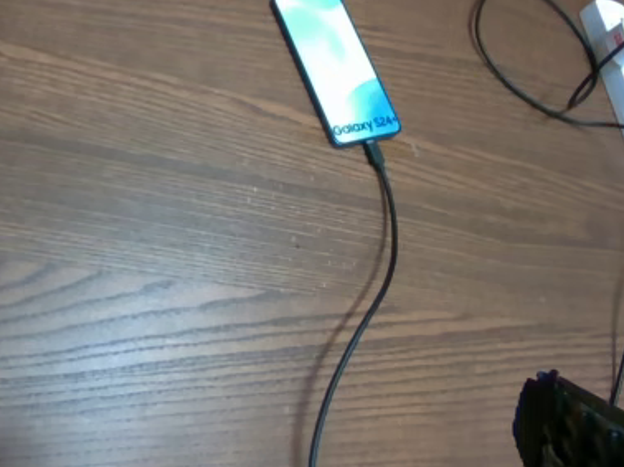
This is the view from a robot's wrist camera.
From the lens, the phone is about 47.3 cm away.
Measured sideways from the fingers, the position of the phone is 10.2 cm to the right.
